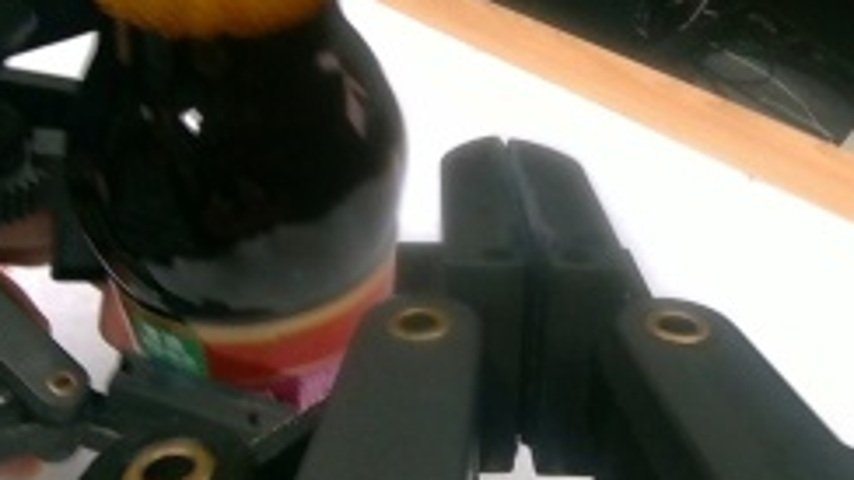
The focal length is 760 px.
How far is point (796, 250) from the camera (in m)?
0.363
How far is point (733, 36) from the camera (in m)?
1.947
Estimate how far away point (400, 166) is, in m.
0.150
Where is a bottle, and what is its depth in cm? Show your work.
Position in the image: (236, 138)
Opposite edges: (81, 92), (377, 63)
Span in pixels = sqrt((377 - 81)^2 + (92 - 63)^2) = 297 px
True span ≈ 5.2 cm
Depth = focal length * true span / span in pixels = 760 * 5.2 / 297 = 13.3 cm
